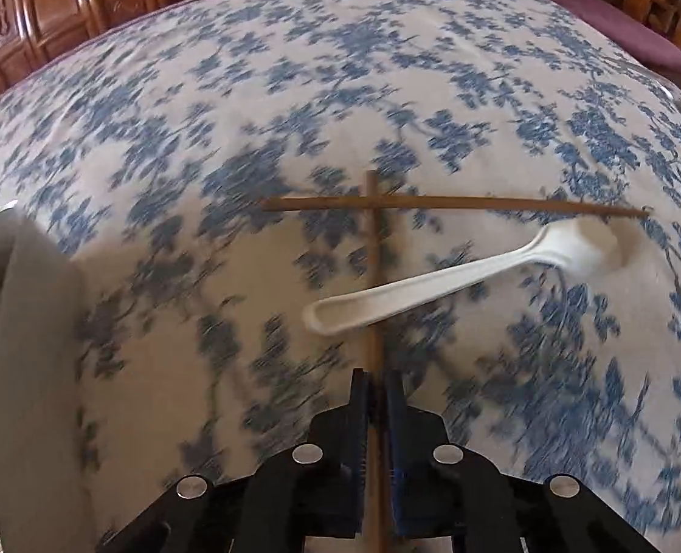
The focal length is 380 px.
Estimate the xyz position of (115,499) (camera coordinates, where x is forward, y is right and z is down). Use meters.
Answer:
(0.110, -0.093, 0.087)

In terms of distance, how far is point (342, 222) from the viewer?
168 millimetres

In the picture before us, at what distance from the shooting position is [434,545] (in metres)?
0.097

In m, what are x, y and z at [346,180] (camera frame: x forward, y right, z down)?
(0.182, 0.002, -0.048)

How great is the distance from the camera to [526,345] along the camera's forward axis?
5.14 inches

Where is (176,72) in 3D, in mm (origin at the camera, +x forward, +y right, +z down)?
(275, -150, -181)

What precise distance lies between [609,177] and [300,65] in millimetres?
227

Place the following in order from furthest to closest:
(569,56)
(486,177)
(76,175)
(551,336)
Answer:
(569,56) → (76,175) → (486,177) → (551,336)

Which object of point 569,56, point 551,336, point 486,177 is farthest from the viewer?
point 569,56

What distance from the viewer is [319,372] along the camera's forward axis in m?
0.133

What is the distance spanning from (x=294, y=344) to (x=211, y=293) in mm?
45

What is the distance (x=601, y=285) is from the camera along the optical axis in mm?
140

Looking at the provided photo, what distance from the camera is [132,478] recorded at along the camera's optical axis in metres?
0.115

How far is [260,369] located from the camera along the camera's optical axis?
0.135 metres

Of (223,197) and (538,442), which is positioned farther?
(223,197)

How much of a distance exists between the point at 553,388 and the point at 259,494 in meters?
0.113

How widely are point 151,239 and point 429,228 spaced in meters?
0.137

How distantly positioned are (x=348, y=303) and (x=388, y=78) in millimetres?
176

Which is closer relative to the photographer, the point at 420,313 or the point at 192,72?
the point at 420,313

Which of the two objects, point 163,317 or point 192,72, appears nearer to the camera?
point 163,317

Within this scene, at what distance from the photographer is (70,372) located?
0.436 feet

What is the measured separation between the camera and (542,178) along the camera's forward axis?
17.6cm

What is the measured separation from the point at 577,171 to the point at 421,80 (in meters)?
0.122
